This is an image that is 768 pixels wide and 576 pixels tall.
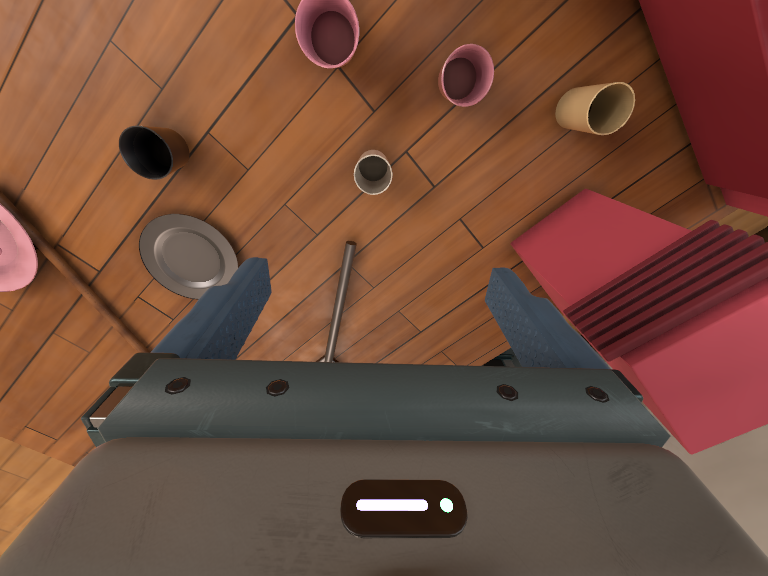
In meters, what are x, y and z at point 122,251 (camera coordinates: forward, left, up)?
(0.467, 0.380, 0.053)

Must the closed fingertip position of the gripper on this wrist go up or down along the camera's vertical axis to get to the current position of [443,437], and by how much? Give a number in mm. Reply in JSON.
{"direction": "down", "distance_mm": 33}

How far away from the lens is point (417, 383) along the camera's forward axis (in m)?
0.07

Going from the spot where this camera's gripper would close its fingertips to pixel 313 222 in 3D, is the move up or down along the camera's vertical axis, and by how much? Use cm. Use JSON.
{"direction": "up", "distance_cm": 8.8}

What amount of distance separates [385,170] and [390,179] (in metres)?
0.06

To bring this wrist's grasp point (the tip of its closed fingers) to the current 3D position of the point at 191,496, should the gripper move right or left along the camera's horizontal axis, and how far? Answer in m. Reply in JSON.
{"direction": "left", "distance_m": 0.028}

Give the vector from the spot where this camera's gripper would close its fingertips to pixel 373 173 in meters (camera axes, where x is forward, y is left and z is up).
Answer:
(0.258, 0.012, 0.146)

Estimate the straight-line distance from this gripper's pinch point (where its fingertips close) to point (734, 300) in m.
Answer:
0.27

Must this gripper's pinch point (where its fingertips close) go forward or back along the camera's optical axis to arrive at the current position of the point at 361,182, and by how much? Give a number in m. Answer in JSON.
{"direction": "forward", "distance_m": 0.231}

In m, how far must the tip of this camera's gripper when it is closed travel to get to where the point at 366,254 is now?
0.32

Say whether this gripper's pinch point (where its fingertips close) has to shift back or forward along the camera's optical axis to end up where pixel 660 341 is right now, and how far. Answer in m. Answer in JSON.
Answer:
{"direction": "forward", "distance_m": 0.086}

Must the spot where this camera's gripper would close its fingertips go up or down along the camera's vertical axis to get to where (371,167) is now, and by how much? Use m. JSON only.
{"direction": "up", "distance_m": 0.153}

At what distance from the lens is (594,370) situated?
8.0cm

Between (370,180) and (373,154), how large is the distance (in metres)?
0.07

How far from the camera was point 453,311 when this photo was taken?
1.760 feet

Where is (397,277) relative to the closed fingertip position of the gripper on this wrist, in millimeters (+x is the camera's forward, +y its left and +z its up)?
(338, -23, 12)

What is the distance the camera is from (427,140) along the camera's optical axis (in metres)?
0.41

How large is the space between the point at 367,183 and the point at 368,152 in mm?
39

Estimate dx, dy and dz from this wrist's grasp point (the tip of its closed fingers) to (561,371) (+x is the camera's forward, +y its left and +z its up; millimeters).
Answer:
(-85, -45, -24)

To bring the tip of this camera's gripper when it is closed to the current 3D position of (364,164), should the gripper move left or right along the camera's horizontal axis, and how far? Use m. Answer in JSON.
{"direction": "left", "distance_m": 0.024}
